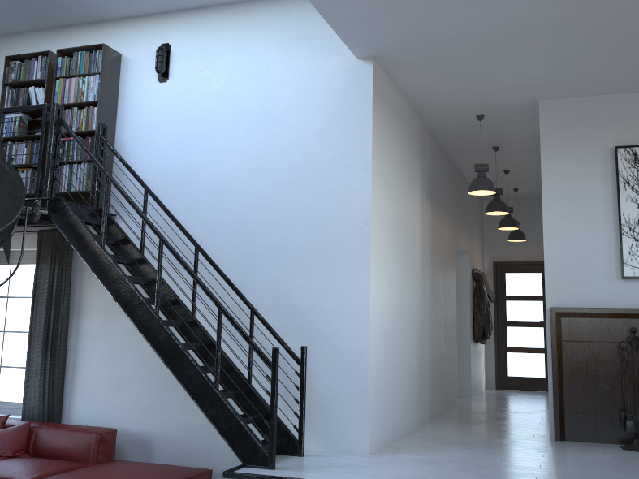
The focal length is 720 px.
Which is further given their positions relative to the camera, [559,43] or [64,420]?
[64,420]

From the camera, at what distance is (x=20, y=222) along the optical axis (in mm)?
7200

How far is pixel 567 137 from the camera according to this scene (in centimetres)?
710

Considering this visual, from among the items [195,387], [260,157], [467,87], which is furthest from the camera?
[467,87]

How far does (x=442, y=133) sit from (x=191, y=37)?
329 cm

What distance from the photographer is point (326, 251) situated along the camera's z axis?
6.11 m

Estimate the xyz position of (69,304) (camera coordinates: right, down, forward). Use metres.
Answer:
(-2.37, 0.61, 6.89)

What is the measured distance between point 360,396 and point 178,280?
6.46 ft

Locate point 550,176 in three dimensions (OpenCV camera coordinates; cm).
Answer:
(230, -63, 711)

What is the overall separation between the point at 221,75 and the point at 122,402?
3.12 metres

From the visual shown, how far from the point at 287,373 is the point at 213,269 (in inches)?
44.6

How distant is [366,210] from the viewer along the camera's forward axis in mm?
6029

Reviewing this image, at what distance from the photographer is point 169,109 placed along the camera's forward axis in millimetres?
6830

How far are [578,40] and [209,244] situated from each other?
3583 mm

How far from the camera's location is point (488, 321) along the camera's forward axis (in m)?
11.4

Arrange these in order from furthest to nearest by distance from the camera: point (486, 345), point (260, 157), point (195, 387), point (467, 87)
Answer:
1. point (486, 345)
2. point (467, 87)
3. point (260, 157)
4. point (195, 387)

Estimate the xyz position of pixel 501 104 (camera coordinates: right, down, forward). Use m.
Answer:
(1.89, -1.41, 7.40)

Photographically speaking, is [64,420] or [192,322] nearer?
[192,322]

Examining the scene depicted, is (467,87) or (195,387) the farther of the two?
(467,87)

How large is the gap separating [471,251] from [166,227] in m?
6.08

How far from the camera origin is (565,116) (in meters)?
7.13

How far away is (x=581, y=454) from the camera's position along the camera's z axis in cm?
606

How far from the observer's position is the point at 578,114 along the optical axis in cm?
709
